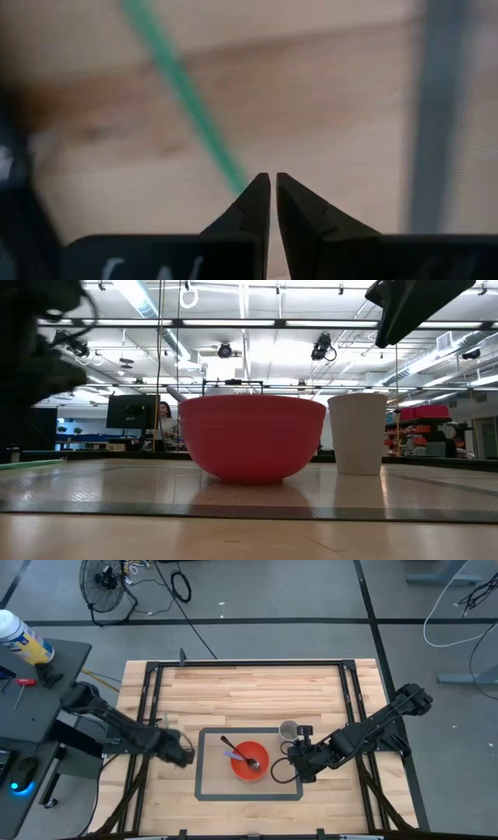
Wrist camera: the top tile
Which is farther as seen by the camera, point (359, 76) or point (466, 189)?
point (466, 189)

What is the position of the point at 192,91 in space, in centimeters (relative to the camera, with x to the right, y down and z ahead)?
(-2.7, -2.4, 11.8)

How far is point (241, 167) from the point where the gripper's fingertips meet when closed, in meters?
0.029

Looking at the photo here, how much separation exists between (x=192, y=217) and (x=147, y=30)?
0.323 ft

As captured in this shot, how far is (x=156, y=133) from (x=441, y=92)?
14.2cm

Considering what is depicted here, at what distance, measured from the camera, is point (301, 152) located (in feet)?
0.433

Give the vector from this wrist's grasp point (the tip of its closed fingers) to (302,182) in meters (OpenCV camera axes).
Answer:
(0.018, 0.003, 0.029)

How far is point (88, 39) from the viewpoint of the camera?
0.108m

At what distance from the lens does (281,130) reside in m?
0.128

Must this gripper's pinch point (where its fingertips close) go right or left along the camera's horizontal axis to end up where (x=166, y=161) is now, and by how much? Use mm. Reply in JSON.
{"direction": "left", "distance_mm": 54}

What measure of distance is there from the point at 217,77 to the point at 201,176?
5.3 centimetres

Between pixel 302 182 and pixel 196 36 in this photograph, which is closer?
pixel 196 36

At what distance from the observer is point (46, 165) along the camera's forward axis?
130 mm

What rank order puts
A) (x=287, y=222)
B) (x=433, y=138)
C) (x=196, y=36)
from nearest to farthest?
(x=287, y=222) → (x=196, y=36) → (x=433, y=138)

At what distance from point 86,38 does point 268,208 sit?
10.5 centimetres

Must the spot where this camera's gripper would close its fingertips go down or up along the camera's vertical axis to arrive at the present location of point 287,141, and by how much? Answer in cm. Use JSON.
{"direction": "up", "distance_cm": 2.0}

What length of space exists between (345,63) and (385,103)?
0.030 meters

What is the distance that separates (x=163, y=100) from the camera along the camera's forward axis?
0.119 meters

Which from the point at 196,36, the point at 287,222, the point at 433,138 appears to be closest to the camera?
the point at 287,222

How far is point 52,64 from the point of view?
0.112 meters

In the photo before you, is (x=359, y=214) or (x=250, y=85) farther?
(x=359, y=214)

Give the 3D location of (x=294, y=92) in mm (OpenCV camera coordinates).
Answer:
(21, -24, 121)

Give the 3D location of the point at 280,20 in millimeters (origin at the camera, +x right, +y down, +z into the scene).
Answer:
(13, -53, 109)

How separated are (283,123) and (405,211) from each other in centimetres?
9.3

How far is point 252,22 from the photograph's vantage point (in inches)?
4.28

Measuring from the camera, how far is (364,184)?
0.140m

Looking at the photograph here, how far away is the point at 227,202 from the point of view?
0.463ft
